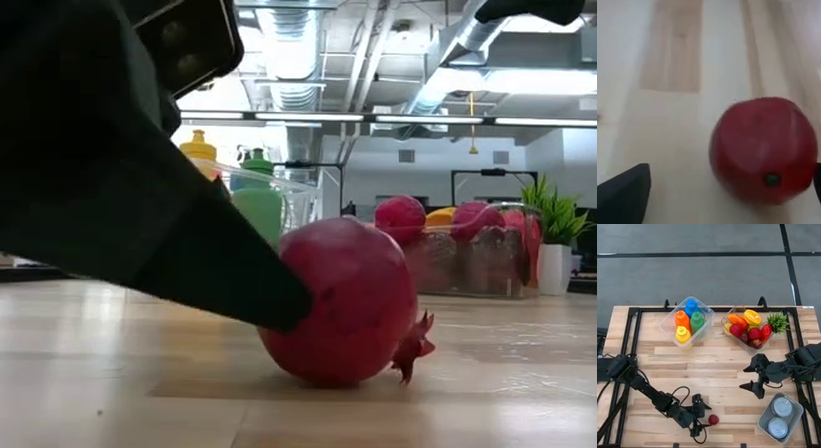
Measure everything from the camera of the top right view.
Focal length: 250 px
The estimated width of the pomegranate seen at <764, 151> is 0.04 m.
